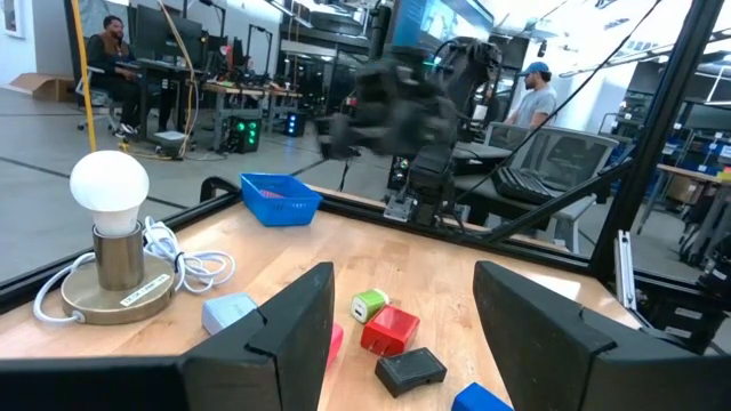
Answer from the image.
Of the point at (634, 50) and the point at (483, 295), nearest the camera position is the point at (483, 295).
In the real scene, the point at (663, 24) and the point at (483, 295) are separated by 522 centimetres, point to point.
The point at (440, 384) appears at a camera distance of 36 centimetres.
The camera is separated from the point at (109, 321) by 34 centimetres.
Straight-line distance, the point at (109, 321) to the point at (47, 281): 9 centimetres.
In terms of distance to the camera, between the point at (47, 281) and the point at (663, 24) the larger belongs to the point at (663, 24).
